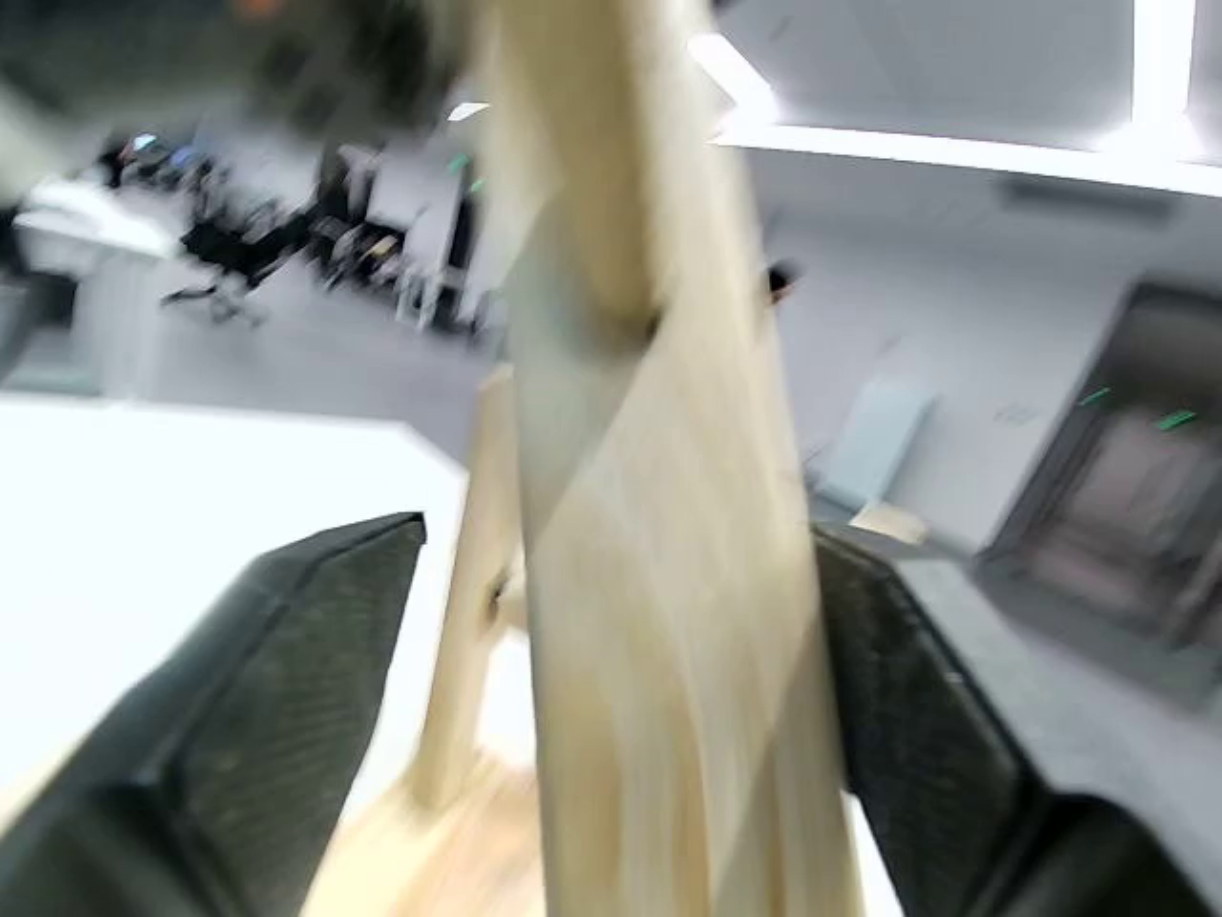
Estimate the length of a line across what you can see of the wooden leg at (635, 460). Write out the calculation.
True span: about 4.2 cm
Opposite edges: (522, 470), (793, 447)
Span in the image = sqrt((793 - 522)^2 + (470 - 447)^2) = 272 px
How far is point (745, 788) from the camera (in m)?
0.074
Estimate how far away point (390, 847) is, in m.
0.266
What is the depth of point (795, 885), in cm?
7.5
